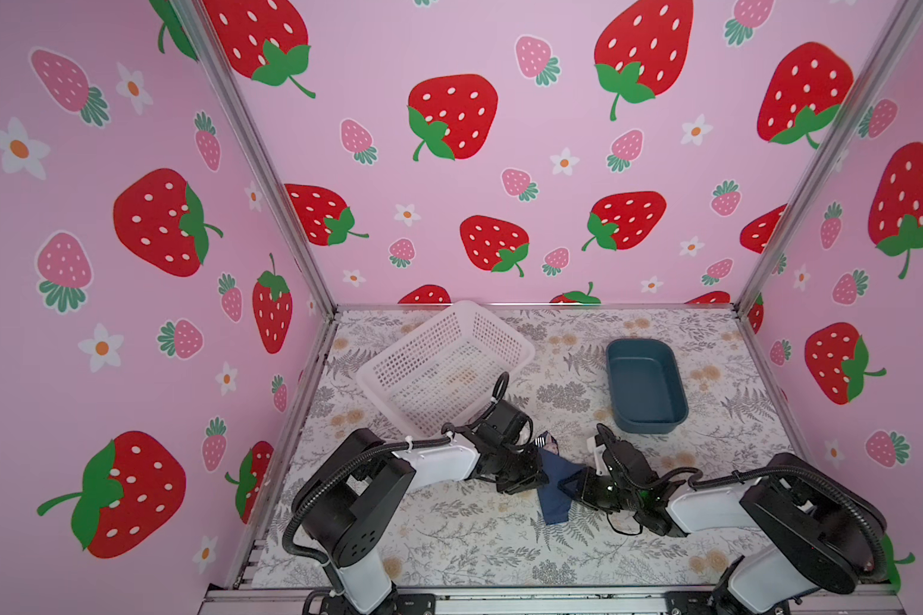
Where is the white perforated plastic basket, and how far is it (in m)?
(439, 376), 1.079 m
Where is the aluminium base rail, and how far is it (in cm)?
(540, 614), 76.9 cm
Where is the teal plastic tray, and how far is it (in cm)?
(644, 377), 108.4 cm
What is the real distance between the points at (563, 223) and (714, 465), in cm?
66.4
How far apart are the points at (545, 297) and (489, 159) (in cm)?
42.9
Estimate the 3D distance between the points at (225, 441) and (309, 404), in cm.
22.9
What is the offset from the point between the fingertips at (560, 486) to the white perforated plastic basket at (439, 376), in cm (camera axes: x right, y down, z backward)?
-28.2, -21.5, -17.9
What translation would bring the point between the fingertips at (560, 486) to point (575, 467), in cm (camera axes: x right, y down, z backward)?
3.4, -3.4, -2.2
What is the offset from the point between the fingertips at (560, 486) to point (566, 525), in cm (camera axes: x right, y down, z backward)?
0.7, 6.3, 4.5
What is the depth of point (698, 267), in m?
1.186
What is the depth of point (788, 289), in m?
1.048
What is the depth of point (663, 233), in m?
1.104
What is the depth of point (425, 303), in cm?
125.4
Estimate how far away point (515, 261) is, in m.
1.174
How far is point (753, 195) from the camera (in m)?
1.027
